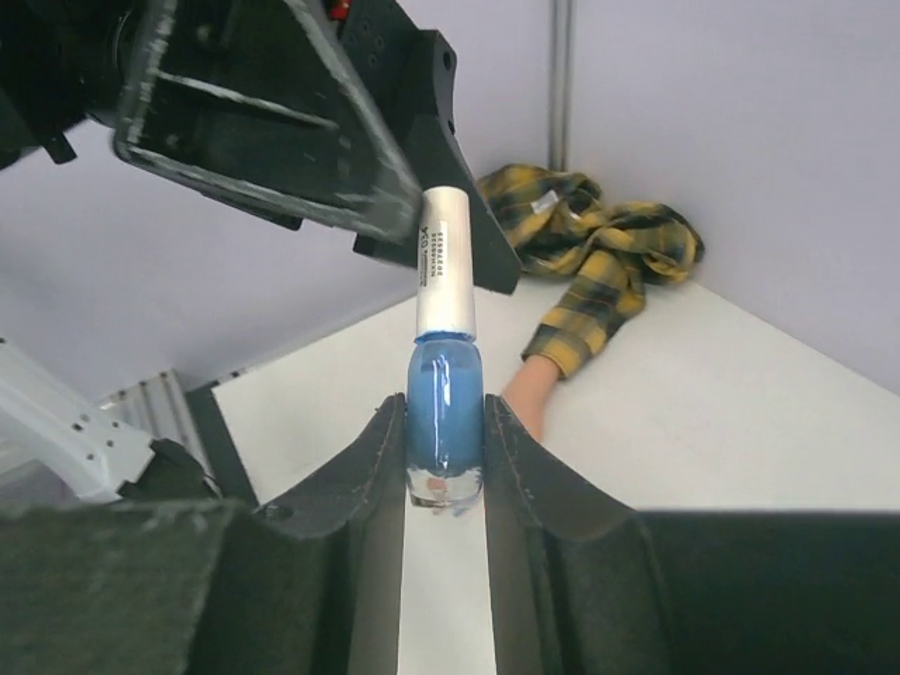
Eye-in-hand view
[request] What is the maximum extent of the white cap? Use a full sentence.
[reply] Lengthwise, the white cap comes in at around 1.6 in.
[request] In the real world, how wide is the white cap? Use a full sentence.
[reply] The breadth of the white cap is about 0.6 in.
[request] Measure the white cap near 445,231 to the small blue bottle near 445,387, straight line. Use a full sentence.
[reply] Measured point to point, the white cap near 445,231 and the small blue bottle near 445,387 are 1.7 in apart.
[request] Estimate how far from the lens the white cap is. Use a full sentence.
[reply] The range from the camera to the white cap is 5.7 in.
